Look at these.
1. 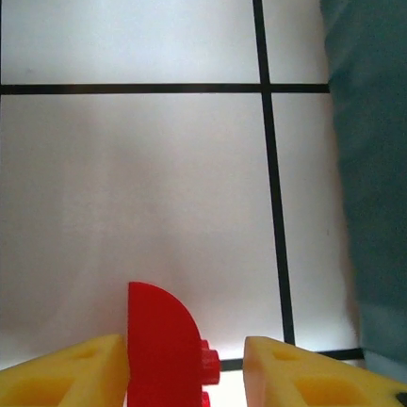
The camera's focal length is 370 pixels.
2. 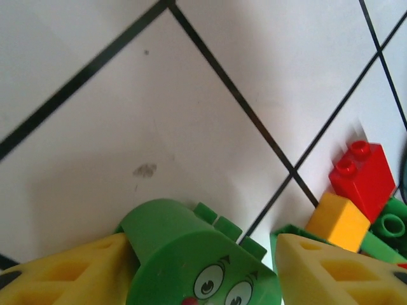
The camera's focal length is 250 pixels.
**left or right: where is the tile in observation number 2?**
right

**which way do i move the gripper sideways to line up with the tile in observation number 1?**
left

